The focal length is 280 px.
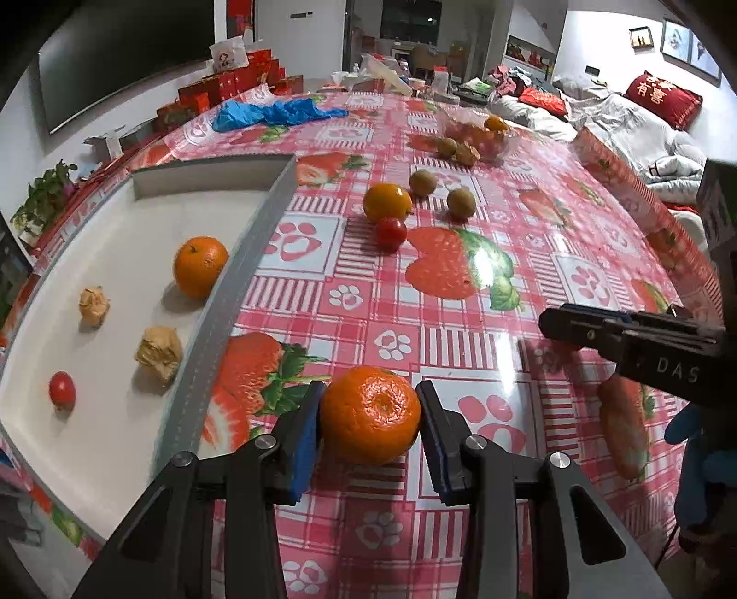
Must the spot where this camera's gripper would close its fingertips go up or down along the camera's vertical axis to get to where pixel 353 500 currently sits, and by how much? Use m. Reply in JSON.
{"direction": "down", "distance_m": 0.045}

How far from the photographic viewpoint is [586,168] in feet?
1.374

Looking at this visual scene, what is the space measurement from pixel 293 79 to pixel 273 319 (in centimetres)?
292.2

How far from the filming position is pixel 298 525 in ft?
0.312

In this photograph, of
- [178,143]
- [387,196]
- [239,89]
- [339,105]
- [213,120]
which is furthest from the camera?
[239,89]

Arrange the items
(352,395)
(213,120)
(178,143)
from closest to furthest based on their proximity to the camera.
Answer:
(352,395) < (178,143) < (213,120)

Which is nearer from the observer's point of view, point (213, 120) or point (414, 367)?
point (414, 367)

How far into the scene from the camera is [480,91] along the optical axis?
1.687 m

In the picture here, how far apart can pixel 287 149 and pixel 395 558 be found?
1.274 feet

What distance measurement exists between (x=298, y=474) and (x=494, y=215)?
0.851 ft

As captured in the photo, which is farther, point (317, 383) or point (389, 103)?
point (389, 103)

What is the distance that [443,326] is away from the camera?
162 mm

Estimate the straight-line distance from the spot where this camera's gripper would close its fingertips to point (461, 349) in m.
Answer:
0.058

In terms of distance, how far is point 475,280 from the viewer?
0.609 ft

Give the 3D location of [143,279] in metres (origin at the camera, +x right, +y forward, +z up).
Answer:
(-0.170, 0.160, 0.027)

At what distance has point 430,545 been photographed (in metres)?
0.093

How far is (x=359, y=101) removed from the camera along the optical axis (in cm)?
47.1

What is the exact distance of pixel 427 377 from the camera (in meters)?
0.143

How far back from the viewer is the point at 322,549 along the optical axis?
0.089m

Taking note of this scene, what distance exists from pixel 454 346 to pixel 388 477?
7.9 centimetres

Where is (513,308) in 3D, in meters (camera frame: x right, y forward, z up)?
(0.096, 0.174, 0.005)

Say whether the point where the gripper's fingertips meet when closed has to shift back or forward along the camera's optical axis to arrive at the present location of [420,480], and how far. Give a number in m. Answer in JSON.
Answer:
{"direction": "back", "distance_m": 0.019}

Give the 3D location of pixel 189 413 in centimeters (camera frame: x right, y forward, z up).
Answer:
(-8.0, 10.1, -4.3)

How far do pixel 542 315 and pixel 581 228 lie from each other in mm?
210

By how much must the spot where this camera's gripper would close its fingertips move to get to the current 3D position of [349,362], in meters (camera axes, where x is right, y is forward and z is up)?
(-0.011, 0.014, 0.010)

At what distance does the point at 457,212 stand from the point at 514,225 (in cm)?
6.4
